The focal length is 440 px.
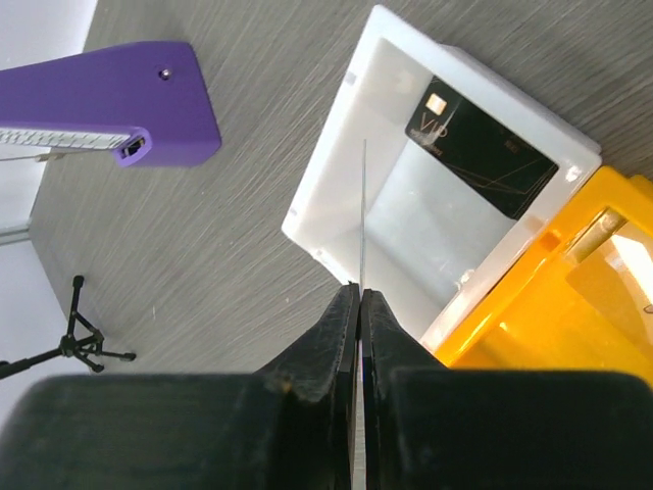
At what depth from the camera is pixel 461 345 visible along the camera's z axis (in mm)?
210

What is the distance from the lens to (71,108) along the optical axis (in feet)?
1.20

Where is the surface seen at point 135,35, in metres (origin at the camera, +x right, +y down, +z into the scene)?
(-0.206, -0.228, 0.498)

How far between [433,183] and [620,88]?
0.383 ft

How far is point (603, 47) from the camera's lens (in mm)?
204

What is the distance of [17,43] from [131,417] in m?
0.70

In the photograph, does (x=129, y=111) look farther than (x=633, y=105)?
Yes

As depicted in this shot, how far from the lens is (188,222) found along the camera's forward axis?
52.1cm

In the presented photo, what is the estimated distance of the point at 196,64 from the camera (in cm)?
42.9

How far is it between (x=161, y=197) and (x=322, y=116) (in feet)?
0.95

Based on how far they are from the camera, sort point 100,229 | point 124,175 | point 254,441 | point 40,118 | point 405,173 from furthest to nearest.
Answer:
1. point 100,229
2. point 124,175
3. point 40,118
4. point 405,173
5. point 254,441

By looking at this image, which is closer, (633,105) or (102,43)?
(633,105)

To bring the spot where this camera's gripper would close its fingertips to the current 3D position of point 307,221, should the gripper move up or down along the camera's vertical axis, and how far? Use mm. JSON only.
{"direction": "up", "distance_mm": 32}

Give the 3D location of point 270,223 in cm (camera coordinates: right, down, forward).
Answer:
(-5.1, -2.0, 41.8)

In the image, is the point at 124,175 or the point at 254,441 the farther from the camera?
the point at 124,175

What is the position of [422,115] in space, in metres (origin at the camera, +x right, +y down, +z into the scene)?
(0.058, -0.077, 0.260)

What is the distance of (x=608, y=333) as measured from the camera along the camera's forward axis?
0.758 ft

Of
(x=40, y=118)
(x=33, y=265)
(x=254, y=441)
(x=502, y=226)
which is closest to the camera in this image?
(x=254, y=441)

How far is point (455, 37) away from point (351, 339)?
225 millimetres

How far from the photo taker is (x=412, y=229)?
0.31 meters

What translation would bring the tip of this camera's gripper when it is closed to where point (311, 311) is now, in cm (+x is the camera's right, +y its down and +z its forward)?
(-2.4, 4.4, 26.1)

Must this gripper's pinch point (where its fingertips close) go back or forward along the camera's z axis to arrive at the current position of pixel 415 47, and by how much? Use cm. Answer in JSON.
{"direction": "forward", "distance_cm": 4.4}

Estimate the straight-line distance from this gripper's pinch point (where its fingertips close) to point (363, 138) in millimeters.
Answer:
133

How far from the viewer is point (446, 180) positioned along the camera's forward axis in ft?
0.91

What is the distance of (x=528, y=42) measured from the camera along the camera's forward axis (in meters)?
0.23

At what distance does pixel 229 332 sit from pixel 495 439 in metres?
0.52

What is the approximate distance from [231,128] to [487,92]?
0.976ft
